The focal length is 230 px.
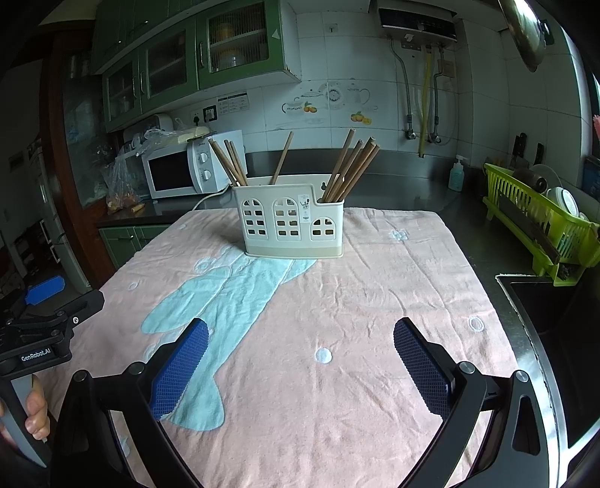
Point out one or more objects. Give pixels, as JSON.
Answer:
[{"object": "green dish rack", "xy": [540, 222]}, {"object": "sink", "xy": [543, 311]}]

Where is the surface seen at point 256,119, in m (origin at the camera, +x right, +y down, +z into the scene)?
(-0.217, -0.693, 1.023)

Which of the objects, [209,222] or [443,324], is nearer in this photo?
[443,324]

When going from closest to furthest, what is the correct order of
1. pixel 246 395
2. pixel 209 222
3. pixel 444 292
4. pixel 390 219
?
pixel 246 395
pixel 444 292
pixel 390 219
pixel 209 222

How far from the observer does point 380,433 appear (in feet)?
0.55

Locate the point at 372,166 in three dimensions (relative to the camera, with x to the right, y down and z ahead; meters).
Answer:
(0.361, -0.438, 1.032)

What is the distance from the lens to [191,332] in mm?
92

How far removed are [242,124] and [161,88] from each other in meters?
0.48

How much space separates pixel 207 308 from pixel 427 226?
51.2 centimetres

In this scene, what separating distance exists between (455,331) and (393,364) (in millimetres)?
110

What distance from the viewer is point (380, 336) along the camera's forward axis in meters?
0.27

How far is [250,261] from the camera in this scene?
0.44 metres

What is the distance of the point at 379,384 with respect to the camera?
21.6cm

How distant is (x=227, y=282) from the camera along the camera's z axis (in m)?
0.39

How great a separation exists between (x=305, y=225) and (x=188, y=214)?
0.49 m

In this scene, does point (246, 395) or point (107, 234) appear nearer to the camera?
point (246, 395)

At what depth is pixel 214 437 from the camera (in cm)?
17.3

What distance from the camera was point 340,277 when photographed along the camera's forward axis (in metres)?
0.38
